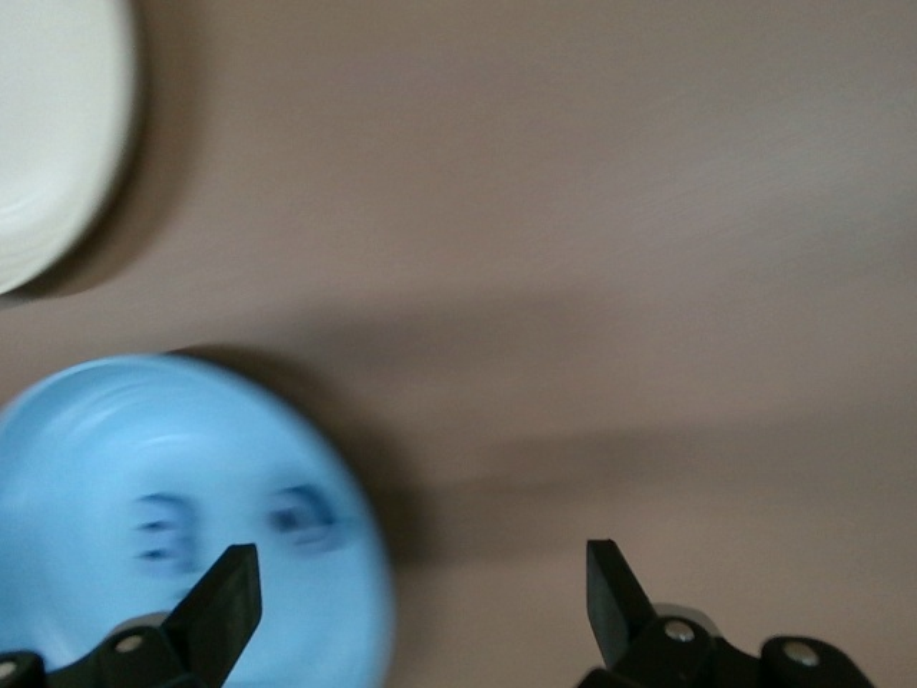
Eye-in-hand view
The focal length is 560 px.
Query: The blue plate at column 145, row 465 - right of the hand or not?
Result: No
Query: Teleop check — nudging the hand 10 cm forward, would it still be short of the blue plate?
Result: No
